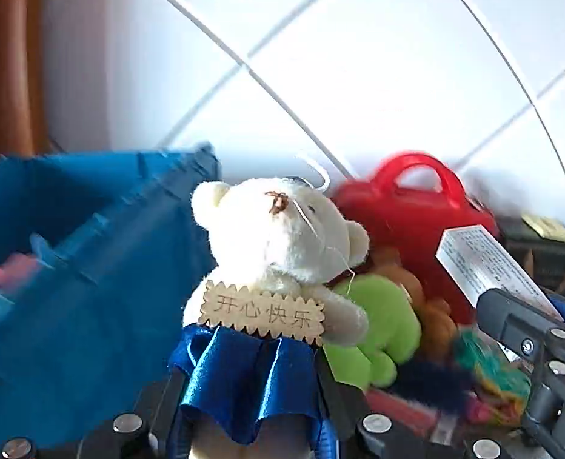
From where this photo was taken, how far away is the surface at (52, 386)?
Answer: approximately 17.1 cm
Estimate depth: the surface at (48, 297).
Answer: approximately 18.4 cm
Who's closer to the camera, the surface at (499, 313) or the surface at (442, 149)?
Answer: the surface at (499, 313)
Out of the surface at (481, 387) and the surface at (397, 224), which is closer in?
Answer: the surface at (481, 387)
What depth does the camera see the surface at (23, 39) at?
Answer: approximately 53.3 cm
